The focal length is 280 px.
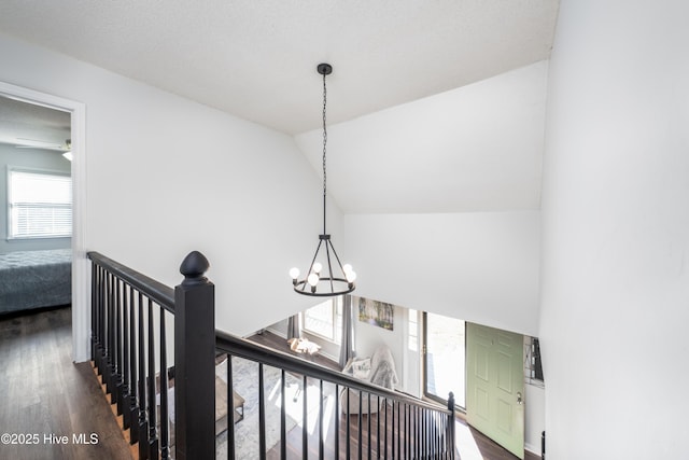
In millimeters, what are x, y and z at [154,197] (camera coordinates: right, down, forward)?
(-1828, -311, 2717)

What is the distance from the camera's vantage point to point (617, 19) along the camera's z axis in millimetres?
744

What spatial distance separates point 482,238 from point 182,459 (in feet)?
12.9

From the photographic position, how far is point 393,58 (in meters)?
2.24

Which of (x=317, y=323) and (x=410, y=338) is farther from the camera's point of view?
(x=317, y=323)

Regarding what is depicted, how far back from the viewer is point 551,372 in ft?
7.02

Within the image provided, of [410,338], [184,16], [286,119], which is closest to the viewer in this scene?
[184,16]

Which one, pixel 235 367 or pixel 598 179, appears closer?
pixel 598 179

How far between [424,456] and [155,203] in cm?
370

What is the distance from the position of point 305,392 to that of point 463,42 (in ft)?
7.98

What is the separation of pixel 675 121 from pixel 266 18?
206cm

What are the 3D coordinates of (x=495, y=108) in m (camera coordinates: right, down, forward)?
(1.46, -1.18, 2.73)

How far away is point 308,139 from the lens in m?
4.08

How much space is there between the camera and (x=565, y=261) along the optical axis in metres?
1.50

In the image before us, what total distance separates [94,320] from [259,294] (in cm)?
183

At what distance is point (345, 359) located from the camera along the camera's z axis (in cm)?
656

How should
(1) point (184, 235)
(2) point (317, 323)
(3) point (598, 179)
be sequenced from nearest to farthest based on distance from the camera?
(3) point (598, 179) → (1) point (184, 235) → (2) point (317, 323)

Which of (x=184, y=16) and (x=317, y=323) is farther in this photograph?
(x=317, y=323)

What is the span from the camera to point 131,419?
4.41 feet

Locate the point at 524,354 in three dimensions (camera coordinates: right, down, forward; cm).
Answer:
(302, 209, 473)

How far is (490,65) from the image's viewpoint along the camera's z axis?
7.70 ft

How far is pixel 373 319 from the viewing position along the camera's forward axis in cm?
642

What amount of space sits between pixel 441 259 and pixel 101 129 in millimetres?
4192
